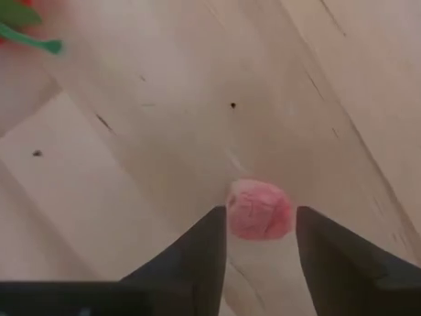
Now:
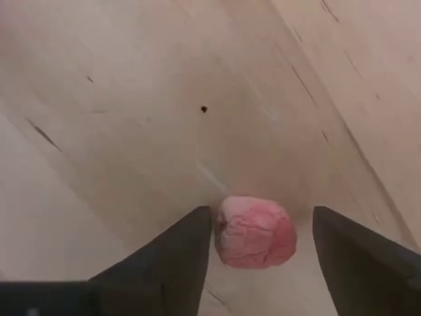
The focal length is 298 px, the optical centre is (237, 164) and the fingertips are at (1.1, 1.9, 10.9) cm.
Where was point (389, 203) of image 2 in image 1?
[389, 191]
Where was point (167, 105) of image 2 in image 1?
[203, 102]
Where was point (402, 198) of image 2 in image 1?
[401, 187]
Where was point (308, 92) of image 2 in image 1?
[321, 95]
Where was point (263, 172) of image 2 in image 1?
[279, 160]
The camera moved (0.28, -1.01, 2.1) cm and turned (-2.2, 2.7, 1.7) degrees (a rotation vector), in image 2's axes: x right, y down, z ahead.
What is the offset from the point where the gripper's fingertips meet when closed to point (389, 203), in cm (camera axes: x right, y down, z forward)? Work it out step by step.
Match in image 1: (389, 191)
Lens distortion: small
With the camera's turn undone = (389, 191) rotated by (2.2, -2.7, -1.7) degrees = (372, 175)
Disparity in y = 175 - 203 = -28 px
Pixels from centre = 175 - 164 = 11 px
Depth = (focal length × move down - pixels from centre × move ahead) / disparity = (298 × (-1.01) - 11 × 2.1) / (-28) = (-300.98 - 23.1) / (-28) = -324.08 / (-28) = 11.6 cm
Right of the camera = (x - centre x) × depth / focal length = (389 - 237) × 11.6 / 298 = 5.9 cm
Down from the camera = (y - centre y) × depth / focal length = (203 - 164) × 11.6 / 298 = 1.5 cm
From the fingertips = (right, down, depth) - fingertips = (5.9, 1.5, 11.6) - (1.1, 1.9, 10.9) = (4.8, -0.4, 0.7) cm
Between the fingers? maybe
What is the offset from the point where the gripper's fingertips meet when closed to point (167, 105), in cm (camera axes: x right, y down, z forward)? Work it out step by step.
Match in image 1: (203, 102)
Lens distortion: small
With the camera's turn undone = (203, 102) rotated by (2.2, -2.7, -1.7) degrees = (186, 91)
Disparity in x = 186 - 167 = 19 px
Pixels from centre = 186 - 237 = -51 px
Depth = (focal length × move right - pixels from centre × move ahead) / disparity = (298 × 0.28 - (-51) × 2.1) / 19 = (83.44 - (-107.1)) / 19 = 190.54 / 19 = 10.0 cm
Right of the camera = (x - centre x) × depth / focal length = (167 - 237) × 10.0 / 298 = -2.3 cm
Down from the camera = (y - centre y) × depth / focal length = (105 - 164) × 10.0 / 298 = -2.0 cm
From the fingertips = (right, down, depth) - fingertips = (-2.3, -2.0, 10.0) - (1.1, 1.9, 10.9) = (-3.4, -3.9, -0.9) cm
Between the fingers? no
